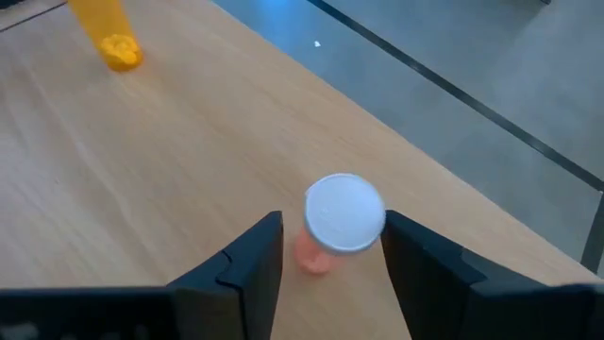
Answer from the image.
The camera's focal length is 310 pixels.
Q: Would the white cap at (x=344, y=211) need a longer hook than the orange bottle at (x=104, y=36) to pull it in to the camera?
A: No
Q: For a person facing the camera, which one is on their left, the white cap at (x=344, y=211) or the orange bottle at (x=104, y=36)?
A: The white cap
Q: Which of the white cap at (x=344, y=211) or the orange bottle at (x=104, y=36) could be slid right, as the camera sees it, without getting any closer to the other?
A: The white cap
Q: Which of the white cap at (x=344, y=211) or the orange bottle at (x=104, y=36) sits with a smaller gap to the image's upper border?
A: The orange bottle
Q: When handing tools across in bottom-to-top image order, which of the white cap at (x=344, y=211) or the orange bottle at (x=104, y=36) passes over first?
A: The white cap
